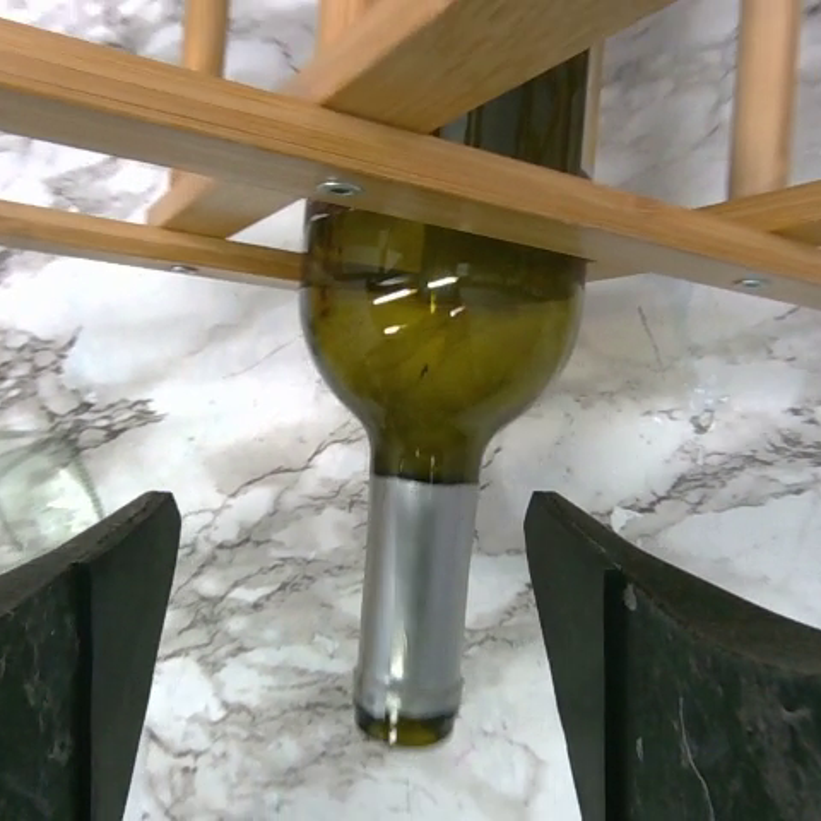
**Is the wine bottle seen at (443,341) within 10cm of the gripper's fingertips by straight-line distance? (Y/N)**
Y

**which direction does the wooden wine rack seen at (165,127) need to be dragged to reach the wine bottle seen at (443,341), right or left?**
right

**What depth direction, closer to the camera or farther from it, takes the wine bottle seen at (443,341) to the wooden wine rack seen at (165,127)?**
closer

**With respect to the picture, does the wooden wine rack seen at (165,127) head down or up to reach the wine bottle seen at (443,341)?**
down

